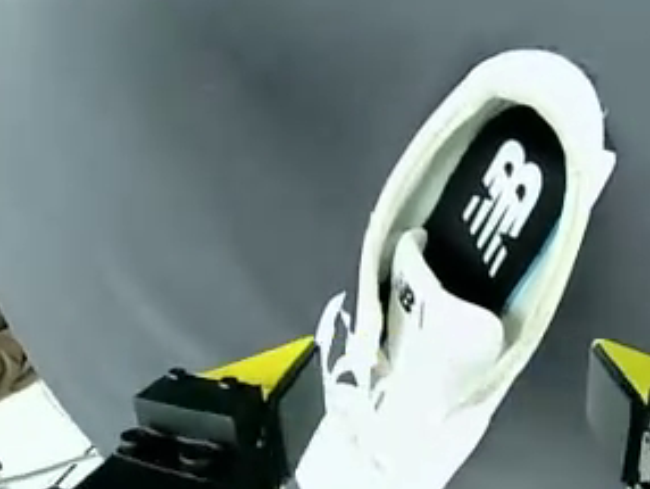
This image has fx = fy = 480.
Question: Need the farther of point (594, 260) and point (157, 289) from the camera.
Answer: point (157, 289)

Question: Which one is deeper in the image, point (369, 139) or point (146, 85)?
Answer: point (146, 85)

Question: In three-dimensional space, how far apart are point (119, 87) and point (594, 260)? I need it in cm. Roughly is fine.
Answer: 36 cm

